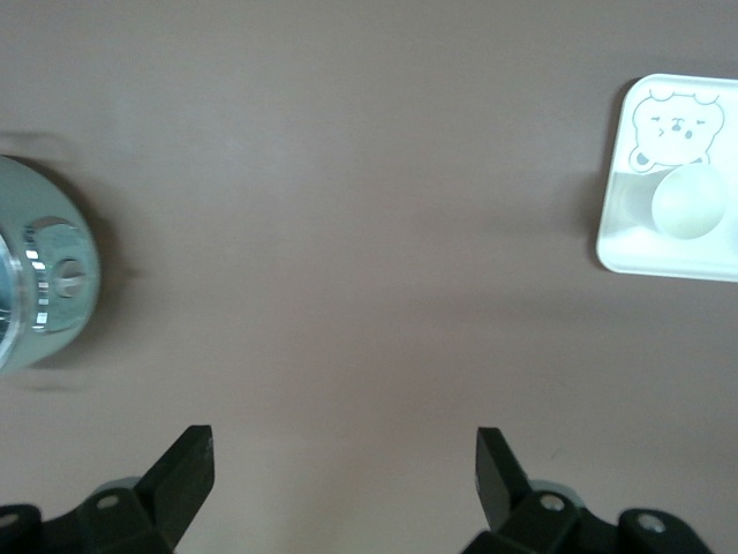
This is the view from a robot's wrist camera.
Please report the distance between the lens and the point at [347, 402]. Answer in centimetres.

58.4 centimetres.

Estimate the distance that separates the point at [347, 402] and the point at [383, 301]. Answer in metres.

0.143 metres.

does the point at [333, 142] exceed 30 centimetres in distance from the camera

Yes.

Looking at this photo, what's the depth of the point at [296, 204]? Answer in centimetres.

52.9 centimetres.

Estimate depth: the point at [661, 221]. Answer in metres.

0.448 metres.

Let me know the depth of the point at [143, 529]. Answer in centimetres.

9.2 centimetres.

